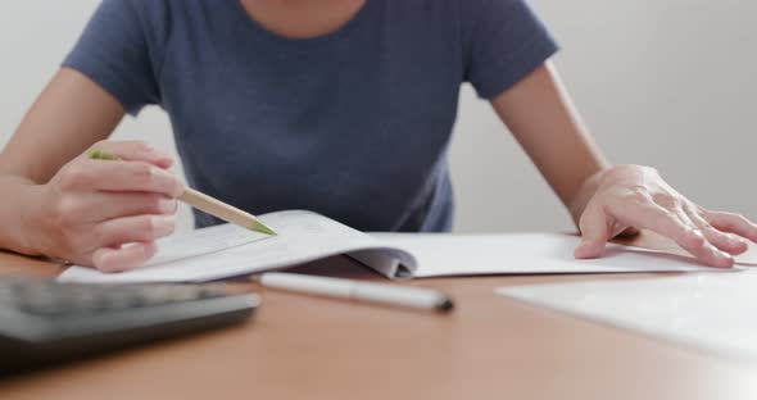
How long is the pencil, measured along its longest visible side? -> 13.7 cm
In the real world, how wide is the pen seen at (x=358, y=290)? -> 0.9 cm
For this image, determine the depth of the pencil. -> 79.0 cm
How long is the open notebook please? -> 45.4 cm
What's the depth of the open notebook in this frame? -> 80.9 cm
